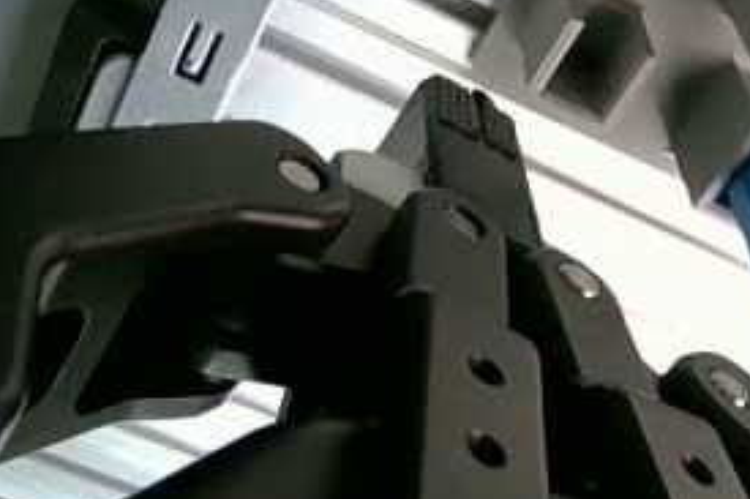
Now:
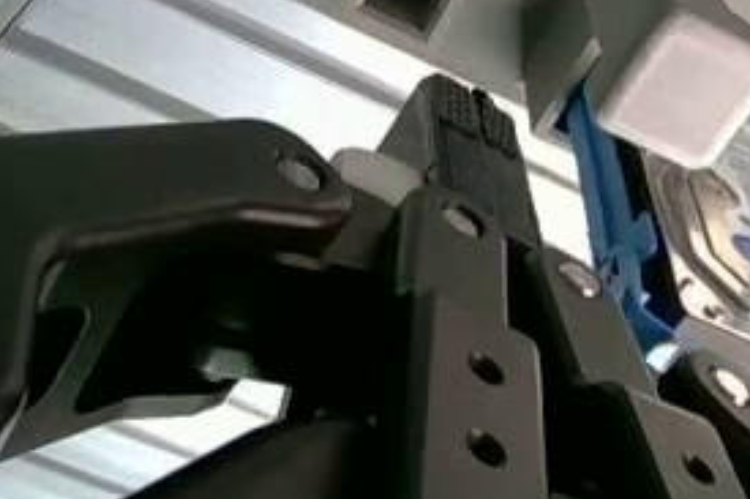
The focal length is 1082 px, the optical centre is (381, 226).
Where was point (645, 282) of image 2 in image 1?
out of view
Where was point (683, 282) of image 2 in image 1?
out of view
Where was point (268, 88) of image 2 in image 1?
hidden
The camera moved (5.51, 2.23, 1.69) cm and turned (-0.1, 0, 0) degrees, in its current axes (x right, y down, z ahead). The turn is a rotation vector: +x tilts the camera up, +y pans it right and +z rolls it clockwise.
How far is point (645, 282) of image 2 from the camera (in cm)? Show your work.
Match in image 1: out of view, so can't triangulate
Depth ≈ 24.2 cm
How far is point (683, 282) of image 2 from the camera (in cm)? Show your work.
Match in image 1: out of view, so can't triangulate
Depth ≈ 23.9 cm
